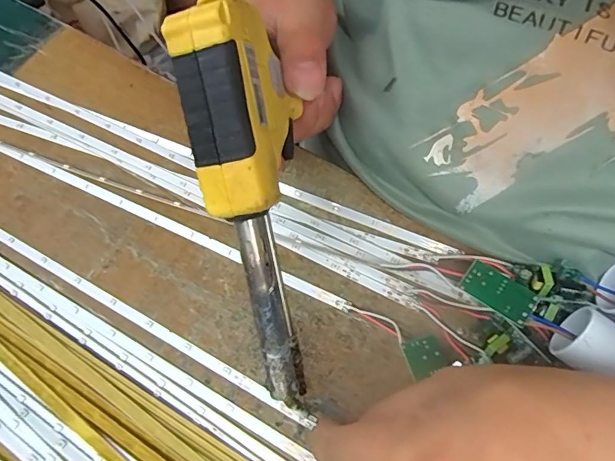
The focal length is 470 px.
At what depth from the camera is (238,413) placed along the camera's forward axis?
0.236 m

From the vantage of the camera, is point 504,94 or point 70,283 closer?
point 504,94

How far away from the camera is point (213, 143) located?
7.28 inches

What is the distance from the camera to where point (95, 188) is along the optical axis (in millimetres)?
288

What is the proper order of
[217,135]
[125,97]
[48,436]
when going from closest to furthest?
[217,135]
[48,436]
[125,97]

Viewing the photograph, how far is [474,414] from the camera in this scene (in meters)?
0.161

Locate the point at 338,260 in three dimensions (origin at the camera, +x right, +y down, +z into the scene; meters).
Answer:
(0.018, 0.017, 0.270)

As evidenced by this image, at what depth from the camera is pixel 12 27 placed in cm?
35.4

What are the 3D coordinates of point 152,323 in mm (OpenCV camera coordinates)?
(-84, 51, 255)

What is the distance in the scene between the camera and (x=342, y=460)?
6.94 inches

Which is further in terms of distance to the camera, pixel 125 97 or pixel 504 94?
pixel 125 97

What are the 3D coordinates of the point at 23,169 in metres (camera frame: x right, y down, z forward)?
(-0.179, -0.039, 0.296)

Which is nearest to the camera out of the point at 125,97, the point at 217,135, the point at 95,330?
the point at 217,135

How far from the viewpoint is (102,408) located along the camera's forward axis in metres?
0.230

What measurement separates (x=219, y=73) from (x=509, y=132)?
0.479 feet

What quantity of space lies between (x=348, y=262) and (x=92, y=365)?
14.6 centimetres

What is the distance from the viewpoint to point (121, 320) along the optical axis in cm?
25.5

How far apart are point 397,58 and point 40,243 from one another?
231mm

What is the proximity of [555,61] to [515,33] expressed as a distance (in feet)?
0.074

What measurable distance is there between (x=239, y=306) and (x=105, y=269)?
8.1 centimetres

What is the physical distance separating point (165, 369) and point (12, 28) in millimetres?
288

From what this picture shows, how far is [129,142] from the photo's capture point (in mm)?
298

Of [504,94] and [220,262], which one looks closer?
[504,94]
